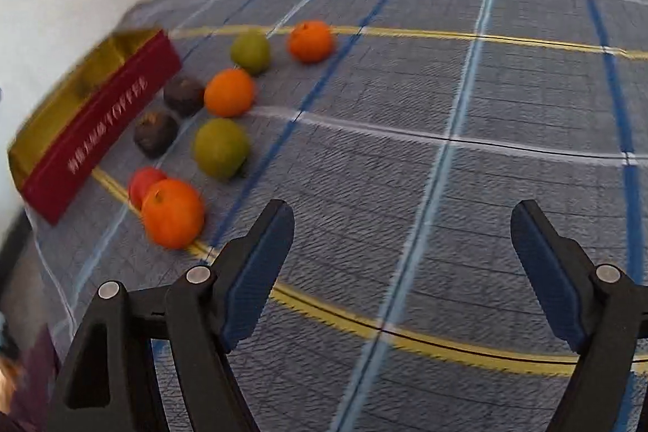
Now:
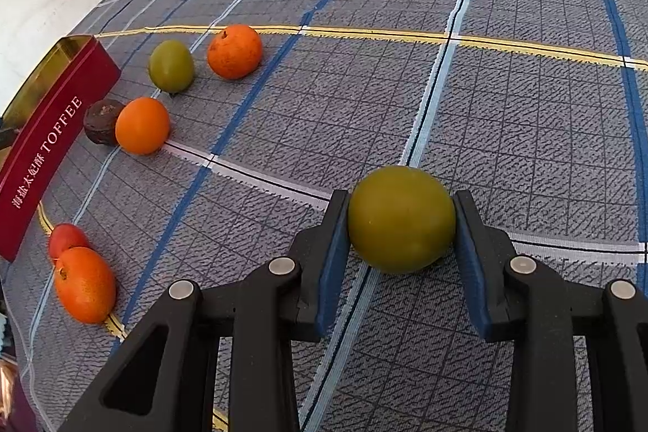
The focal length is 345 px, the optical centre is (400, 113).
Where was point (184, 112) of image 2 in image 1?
[264, 87]
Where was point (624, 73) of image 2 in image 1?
[605, 56]
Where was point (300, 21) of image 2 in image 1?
[359, 24]
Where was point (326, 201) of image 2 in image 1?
[401, 134]
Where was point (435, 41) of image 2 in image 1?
[467, 38]
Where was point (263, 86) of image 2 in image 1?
[336, 67]
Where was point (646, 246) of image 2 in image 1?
[627, 154]
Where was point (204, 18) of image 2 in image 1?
[265, 22]
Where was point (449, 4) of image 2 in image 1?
[475, 14]
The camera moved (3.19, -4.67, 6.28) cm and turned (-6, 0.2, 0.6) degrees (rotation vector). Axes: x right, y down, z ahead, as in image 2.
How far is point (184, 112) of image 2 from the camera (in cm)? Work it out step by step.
Same point in image 1: (264, 87)
Lens distortion: too large to triangulate
Estimated depth ≈ 19.4 cm
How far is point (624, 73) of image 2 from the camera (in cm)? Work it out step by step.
Same point in image 1: (605, 56)
Lens distortion: too large to triangulate
Estimated depth ≈ 15.9 cm
